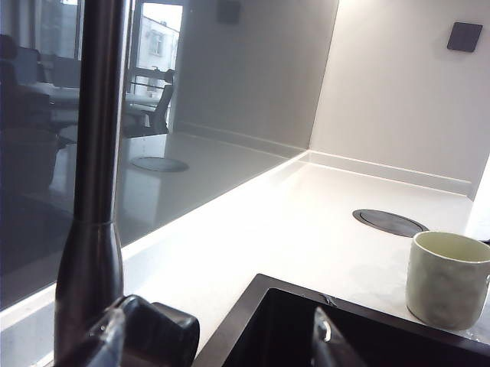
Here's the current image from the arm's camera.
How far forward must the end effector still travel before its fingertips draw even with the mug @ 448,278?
around 234 mm

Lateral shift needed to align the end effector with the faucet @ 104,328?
left: 27 mm

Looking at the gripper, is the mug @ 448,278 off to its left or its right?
right

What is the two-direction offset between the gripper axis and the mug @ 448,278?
right: 231 mm and down: 208 mm

